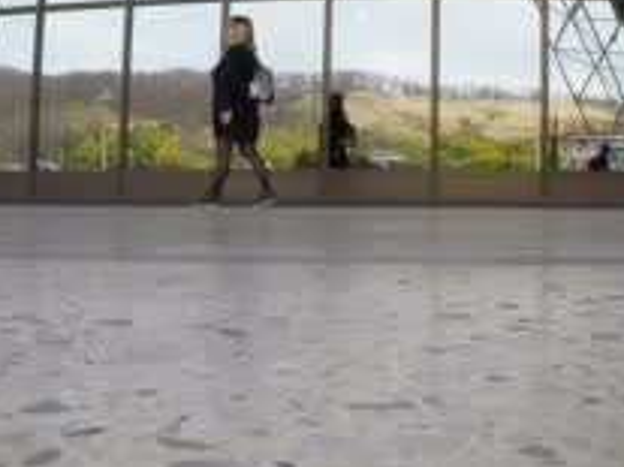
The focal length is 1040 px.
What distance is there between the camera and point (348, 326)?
3.56 feet

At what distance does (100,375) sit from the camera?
0.78 m

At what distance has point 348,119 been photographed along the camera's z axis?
14.5 meters

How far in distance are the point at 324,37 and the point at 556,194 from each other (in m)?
3.83

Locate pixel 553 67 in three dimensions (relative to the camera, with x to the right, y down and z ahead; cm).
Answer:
(329, -227, 1389)

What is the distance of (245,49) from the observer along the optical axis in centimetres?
950

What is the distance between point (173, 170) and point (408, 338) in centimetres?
1436

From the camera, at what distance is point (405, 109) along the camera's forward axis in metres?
14.4

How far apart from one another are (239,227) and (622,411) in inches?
174

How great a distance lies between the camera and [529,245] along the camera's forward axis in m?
3.13

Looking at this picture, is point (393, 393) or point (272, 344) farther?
point (272, 344)

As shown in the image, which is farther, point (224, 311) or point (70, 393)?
point (224, 311)

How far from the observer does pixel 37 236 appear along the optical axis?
374cm

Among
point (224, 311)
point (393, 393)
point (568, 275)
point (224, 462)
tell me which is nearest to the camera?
point (224, 462)

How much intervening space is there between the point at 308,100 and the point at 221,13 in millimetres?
1691

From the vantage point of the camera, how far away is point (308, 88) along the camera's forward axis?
47.6 ft

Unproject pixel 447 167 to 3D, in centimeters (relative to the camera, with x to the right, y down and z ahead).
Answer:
(190, -93, 1440)

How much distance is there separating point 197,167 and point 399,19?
11.6 ft

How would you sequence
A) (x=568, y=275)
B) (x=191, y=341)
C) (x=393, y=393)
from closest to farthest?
(x=393, y=393)
(x=191, y=341)
(x=568, y=275)

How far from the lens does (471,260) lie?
2.32 m

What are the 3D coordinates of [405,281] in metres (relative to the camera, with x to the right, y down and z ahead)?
(0.16, 0.08, 1.72)

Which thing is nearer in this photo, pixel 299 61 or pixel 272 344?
pixel 272 344

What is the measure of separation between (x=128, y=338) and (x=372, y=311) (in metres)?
0.33
